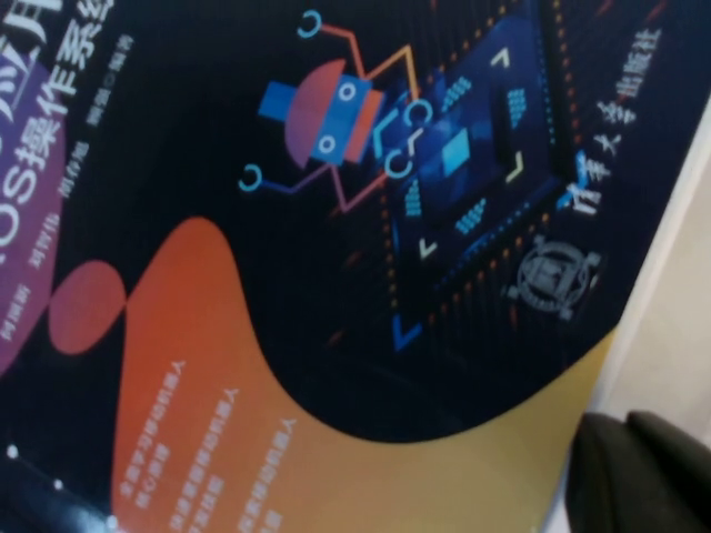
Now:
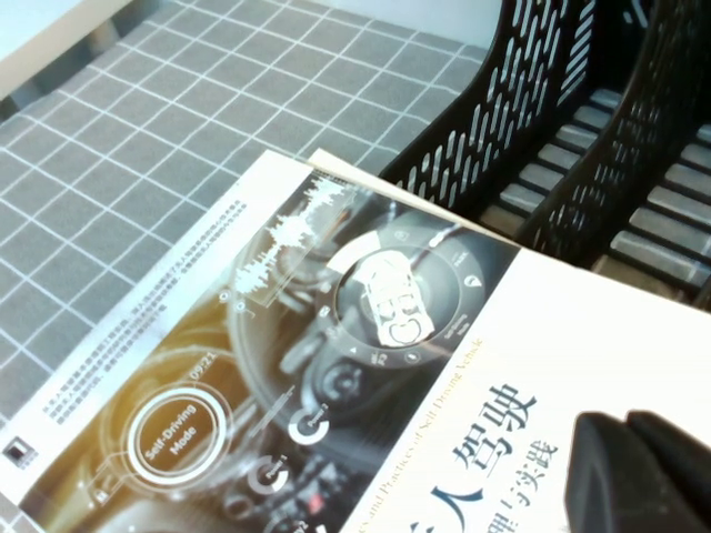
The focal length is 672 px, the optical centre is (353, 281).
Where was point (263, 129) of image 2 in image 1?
out of view
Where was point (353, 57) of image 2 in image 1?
out of view
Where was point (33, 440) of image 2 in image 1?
out of view
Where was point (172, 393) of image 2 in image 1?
out of view
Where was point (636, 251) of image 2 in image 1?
out of view
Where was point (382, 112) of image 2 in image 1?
out of view
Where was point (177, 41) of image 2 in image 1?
out of view
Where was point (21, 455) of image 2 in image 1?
out of view
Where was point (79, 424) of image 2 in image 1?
out of view
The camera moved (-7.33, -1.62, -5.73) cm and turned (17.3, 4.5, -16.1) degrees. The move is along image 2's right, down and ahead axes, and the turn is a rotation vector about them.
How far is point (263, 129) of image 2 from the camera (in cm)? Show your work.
Same point in image 1: out of view, so can't triangulate
Depth ≈ 55.1 cm
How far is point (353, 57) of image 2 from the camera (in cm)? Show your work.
Same point in image 1: out of view, so can't triangulate
Depth ≈ 58.8 cm
